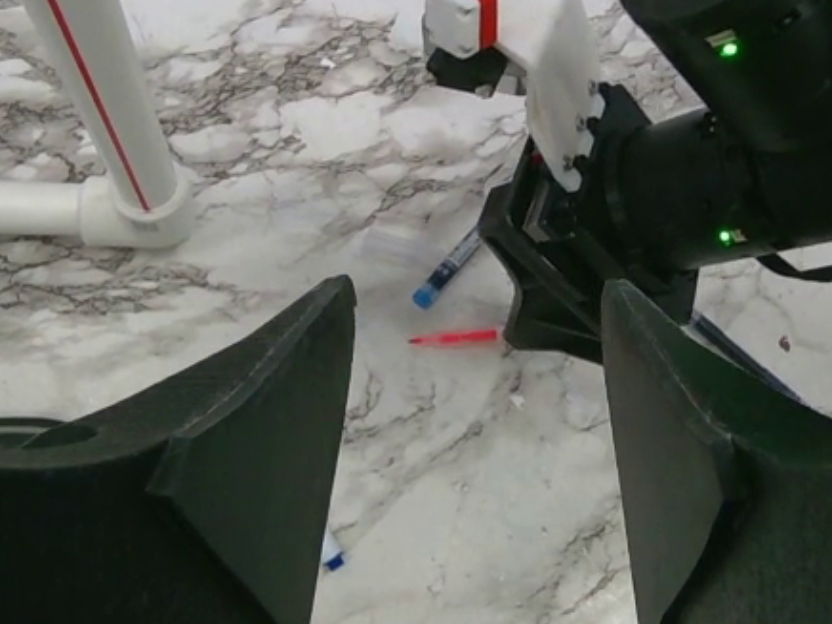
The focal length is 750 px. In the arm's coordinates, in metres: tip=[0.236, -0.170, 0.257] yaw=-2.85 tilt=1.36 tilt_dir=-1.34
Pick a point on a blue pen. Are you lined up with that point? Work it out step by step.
Blue pen: at (432, 283)
Going straight down, the gripper lands at: (366, 465)
Error right in the image: about 0.026 m
Error up in the image: about 0.091 m
Image right, in the arm's axes = (cos(yaw), sin(yaw)) = (cos(-2.85), sin(-2.85)) = (-0.958, -0.287)
Image up, in the arm's axes = (-sin(yaw), cos(yaw)) = (0.287, -0.958)
Move = error right * image right + error up * image up = 0.026 * (-0.958, -0.287) + 0.091 * (0.287, -0.958) = (0.001, -0.095) m
New position = tip + move = (0.236, -0.170) + (0.001, -0.095) = (0.237, -0.265) m
Length of the move = sqrt(0.001^2 + (-0.095)^2) = 0.095 m
Lined up (within 0.02 m)? 0.095 >= 0.02, so no
